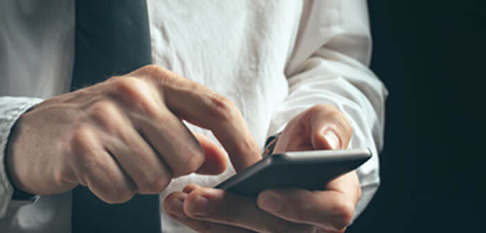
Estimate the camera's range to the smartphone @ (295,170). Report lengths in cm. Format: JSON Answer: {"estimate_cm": 30.6}
